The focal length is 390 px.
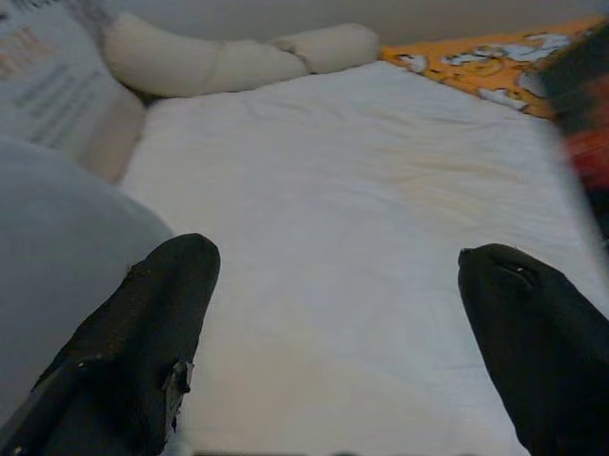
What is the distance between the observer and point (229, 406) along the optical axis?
0.990ft

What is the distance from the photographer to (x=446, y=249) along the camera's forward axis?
0.437 meters

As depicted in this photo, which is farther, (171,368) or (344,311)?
(344,311)

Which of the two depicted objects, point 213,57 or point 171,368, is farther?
point 213,57

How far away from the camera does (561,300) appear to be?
7.0cm

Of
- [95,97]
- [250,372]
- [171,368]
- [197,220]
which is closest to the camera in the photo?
[171,368]

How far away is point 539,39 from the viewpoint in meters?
1.160

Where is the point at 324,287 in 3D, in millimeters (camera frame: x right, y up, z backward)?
(16, -59, -400)

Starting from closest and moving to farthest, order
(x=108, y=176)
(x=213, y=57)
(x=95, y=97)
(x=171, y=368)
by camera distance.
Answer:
1. (x=171, y=368)
2. (x=108, y=176)
3. (x=95, y=97)
4. (x=213, y=57)

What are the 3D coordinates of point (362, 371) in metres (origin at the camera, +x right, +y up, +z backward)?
(0.043, -0.113, -0.310)

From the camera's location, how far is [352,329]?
34.8 centimetres

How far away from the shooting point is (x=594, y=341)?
0.062 m

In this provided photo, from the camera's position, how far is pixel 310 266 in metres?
0.432

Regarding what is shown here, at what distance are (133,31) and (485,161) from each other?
2.830 feet

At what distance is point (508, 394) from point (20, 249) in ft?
0.803

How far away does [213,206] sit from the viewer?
56.2 centimetres

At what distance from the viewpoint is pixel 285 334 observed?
1.151ft

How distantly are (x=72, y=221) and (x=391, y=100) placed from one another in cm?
75.1

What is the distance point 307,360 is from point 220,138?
0.569 metres

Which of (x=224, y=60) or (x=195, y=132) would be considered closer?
(x=195, y=132)

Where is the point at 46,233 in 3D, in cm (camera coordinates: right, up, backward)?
(-16.0, -0.2, -23.6)

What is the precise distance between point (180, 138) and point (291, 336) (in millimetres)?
590

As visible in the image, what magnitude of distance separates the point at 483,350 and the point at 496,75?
1.000 metres
